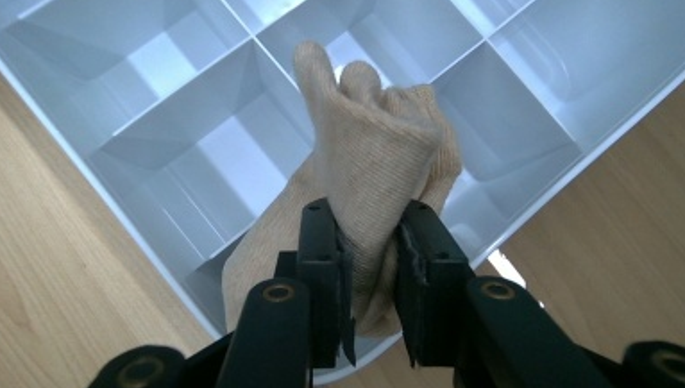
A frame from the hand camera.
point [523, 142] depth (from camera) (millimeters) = 197
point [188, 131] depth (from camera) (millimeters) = 190
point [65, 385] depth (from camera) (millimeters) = 187
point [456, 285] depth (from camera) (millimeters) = 72
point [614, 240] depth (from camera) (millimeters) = 224
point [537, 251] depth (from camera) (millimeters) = 219
